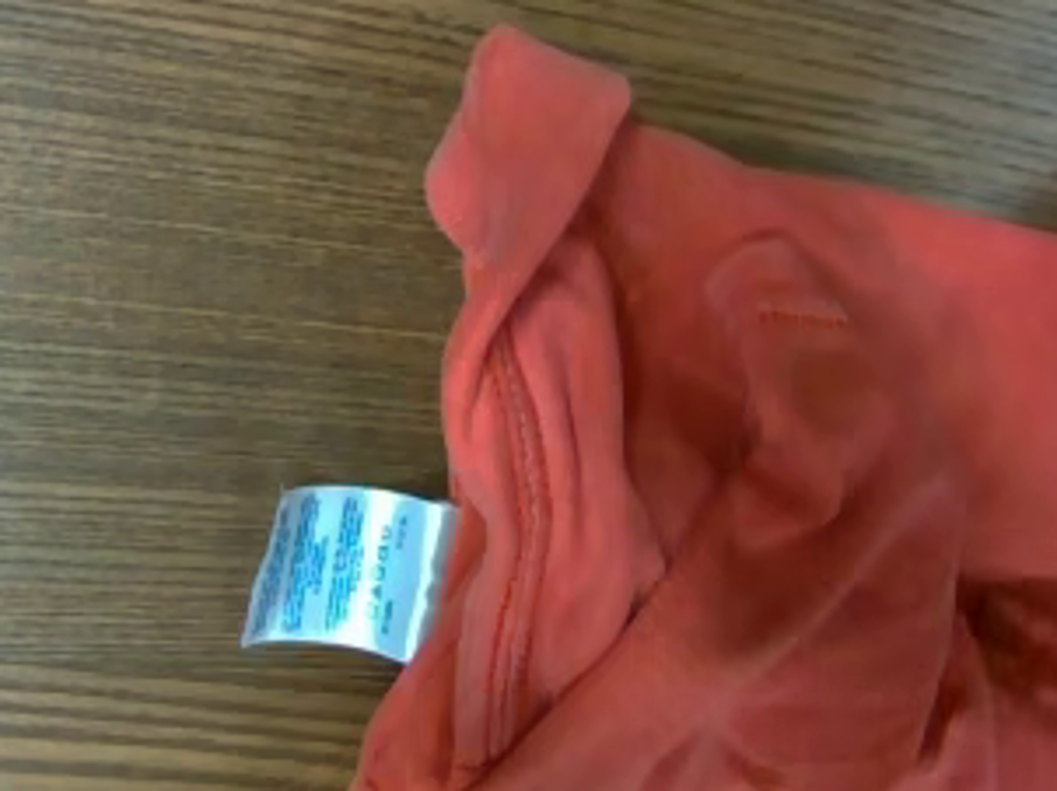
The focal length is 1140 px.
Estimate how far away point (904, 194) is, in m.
0.231
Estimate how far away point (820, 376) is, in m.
0.213
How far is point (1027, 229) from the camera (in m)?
0.235
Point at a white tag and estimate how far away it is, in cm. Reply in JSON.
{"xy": [362, 537], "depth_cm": 22.2}
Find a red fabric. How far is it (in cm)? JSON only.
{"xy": [946, 589], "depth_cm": 22.3}
